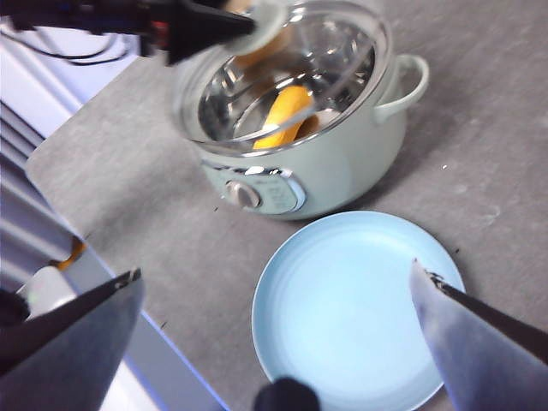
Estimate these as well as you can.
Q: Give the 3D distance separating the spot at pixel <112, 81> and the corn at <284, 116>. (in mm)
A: 541 millimetres
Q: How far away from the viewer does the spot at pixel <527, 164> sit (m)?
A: 0.409 metres
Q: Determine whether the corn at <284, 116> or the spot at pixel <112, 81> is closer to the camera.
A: The corn at <284, 116>
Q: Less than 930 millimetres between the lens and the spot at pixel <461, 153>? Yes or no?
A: Yes
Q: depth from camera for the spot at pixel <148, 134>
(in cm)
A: 67.5 centimetres
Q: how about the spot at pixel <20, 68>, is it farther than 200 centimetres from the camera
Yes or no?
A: No
